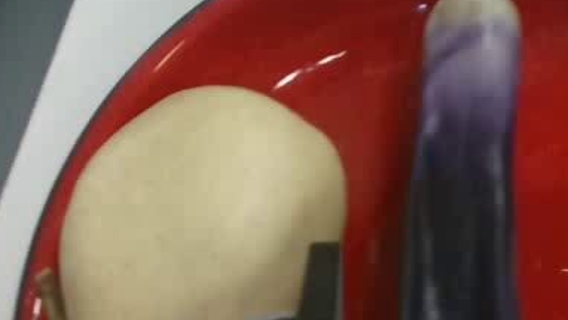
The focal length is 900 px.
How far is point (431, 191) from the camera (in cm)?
24.5
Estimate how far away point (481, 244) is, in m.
0.237
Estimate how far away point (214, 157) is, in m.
0.228
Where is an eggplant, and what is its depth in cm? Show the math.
Pixel: (464, 170)
Edge pixels: (412, 176), (512, 174)
Span in the image = √((512 − 412)² + (176 − 174)²) = 100 px
Physical span ≈ 2.7 cm
Distance from the camera = focal length × physical span ÷ span in the image = 900 × 2.7 ÷ 100 = 24.3 cm
